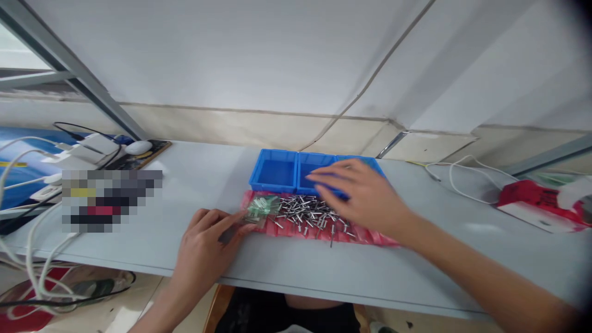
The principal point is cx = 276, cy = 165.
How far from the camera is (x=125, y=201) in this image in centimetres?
32.5

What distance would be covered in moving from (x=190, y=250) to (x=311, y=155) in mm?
338

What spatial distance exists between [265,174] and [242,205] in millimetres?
123

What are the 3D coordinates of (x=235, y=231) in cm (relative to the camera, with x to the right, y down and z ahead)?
(-6.6, 14.3, 23.6)

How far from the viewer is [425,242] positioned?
16.3cm

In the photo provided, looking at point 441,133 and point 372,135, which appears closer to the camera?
point 441,133

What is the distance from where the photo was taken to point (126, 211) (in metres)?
0.326

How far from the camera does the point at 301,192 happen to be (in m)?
0.309

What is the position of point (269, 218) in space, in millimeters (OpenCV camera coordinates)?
(-13, 131, 269)

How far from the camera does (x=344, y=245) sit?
0.828 ft

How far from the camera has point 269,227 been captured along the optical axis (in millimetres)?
257

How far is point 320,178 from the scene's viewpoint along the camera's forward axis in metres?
0.224

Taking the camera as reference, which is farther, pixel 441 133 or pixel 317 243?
pixel 441 133

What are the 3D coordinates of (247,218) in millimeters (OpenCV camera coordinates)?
(-55, 131, 271)

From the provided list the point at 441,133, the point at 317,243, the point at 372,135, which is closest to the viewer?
the point at 317,243

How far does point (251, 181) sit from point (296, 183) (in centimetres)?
9.3

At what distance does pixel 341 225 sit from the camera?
26.5 centimetres

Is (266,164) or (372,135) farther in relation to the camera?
(372,135)

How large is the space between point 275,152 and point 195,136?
1.180ft

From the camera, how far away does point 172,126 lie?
53.5 cm

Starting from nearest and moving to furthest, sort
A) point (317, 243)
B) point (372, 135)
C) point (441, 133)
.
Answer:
point (317, 243) → point (441, 133) → point (372, 135)

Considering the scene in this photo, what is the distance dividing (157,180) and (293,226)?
35.5 centimetres

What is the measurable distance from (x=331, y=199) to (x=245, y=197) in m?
0.184
